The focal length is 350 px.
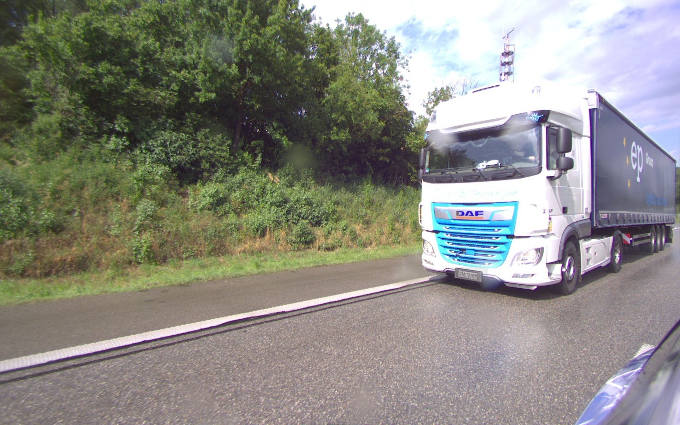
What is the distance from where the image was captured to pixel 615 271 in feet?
28.9

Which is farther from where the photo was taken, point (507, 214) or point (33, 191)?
point (33, 191)

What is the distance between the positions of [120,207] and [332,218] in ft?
25.9

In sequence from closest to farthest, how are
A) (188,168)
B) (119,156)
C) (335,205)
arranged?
1. (119,156)
2. (188,168)
3. (335,205)

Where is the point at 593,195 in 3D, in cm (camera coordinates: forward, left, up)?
(718, -527, 25)

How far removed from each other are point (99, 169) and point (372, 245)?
10496 millimetres

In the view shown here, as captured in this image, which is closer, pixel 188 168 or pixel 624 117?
pixel 624 117

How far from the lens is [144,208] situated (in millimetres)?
10740

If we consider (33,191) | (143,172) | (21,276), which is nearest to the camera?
(21,276)

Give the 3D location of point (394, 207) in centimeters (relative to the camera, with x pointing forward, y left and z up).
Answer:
(1949, -326, 6)

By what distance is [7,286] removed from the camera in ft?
23.6

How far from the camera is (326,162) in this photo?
21402mm

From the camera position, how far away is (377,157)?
23975 mm

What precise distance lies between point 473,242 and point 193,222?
877cm

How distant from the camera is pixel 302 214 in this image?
1437 cm

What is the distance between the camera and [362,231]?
15.7 meters

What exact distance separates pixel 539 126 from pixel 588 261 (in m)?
2.95

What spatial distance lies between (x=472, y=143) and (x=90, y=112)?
13.2m

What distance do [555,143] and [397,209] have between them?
1155 centimetres

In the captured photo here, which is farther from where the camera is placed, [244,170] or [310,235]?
[244,170]

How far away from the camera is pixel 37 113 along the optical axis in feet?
44.9

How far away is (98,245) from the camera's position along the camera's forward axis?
9.26m

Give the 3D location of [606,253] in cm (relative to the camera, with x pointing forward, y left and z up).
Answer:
(777, -598, -96)
